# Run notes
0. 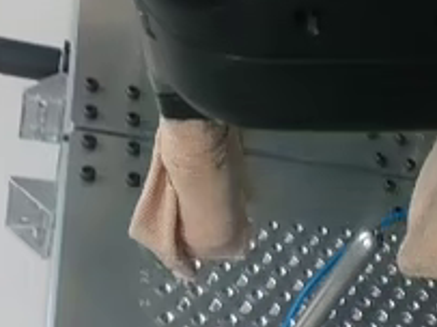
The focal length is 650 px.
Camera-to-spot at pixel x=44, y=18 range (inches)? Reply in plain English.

Roughly 60.2 inches.

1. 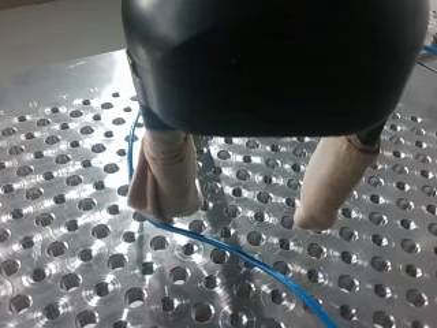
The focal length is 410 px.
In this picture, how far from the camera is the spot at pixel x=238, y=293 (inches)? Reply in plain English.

Roughly 6.7 inches from the viewpoint.

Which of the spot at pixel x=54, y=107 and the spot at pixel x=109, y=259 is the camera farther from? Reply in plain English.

I think the spot at pixel x=54, y=107.

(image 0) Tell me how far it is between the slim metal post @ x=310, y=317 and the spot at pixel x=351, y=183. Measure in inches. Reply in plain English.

Around 9.5 inches.

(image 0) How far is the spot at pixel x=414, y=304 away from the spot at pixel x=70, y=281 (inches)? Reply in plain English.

My estimate is 9.4 inches.

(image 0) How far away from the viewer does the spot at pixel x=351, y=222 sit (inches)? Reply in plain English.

The spot at pixel x=351, y=222 sits about 19.6 inches away.

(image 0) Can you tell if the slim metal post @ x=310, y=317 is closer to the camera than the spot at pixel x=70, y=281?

Yes

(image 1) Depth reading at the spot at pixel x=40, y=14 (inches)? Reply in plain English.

It's 15.3 inches away.

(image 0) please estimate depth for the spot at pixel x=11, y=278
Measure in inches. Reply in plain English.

36.9 inches from the camera.

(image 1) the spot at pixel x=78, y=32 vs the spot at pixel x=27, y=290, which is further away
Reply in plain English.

It would be the spot at pixel x=78, y=32.

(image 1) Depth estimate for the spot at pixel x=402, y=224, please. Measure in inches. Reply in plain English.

Roughly 8.0 inches.

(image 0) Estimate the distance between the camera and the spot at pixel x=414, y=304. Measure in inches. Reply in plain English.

Its depth is about 18.1 inches.

